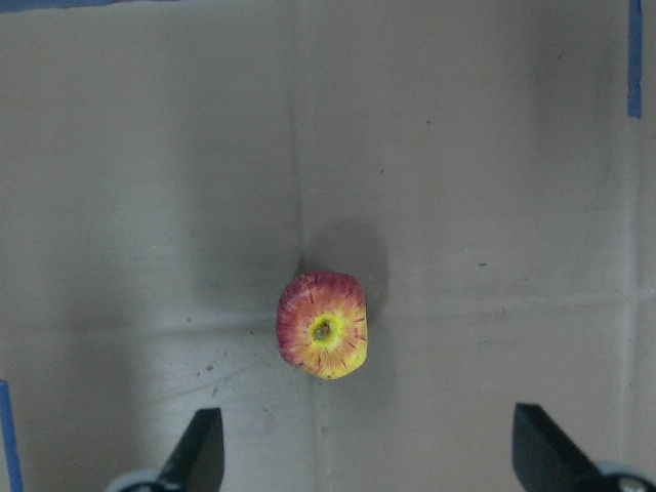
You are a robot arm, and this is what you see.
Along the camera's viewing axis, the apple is 296 mm out.
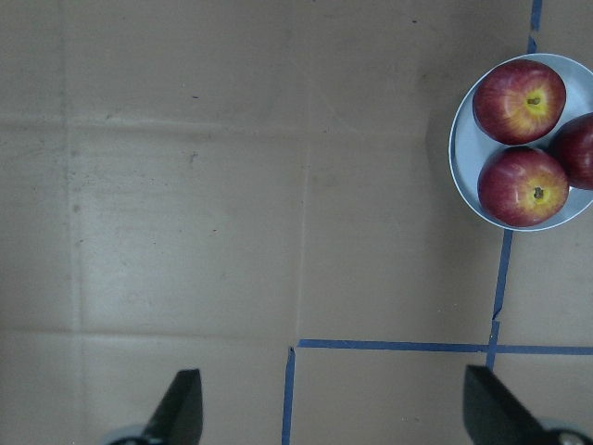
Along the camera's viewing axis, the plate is 458 mm out.
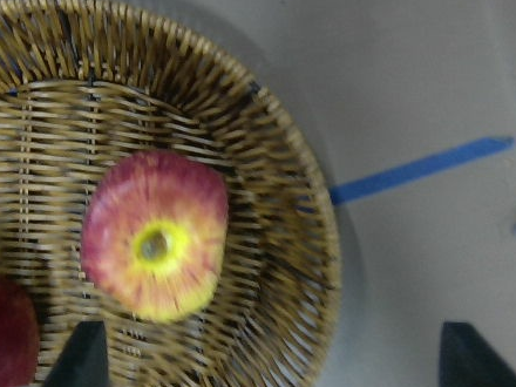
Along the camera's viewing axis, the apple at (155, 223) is 211 mm out.
